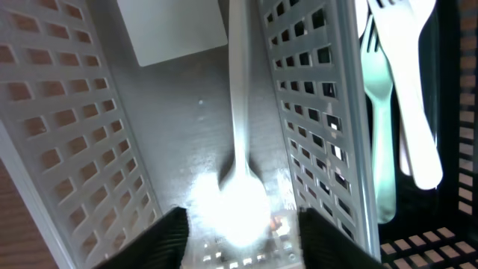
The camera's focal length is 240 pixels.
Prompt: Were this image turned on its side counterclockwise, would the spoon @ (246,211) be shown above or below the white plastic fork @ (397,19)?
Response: below

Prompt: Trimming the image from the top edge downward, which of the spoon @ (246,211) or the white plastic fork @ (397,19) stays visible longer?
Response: the spoon

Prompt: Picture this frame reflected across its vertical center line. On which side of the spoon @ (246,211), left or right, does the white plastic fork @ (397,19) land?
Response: left

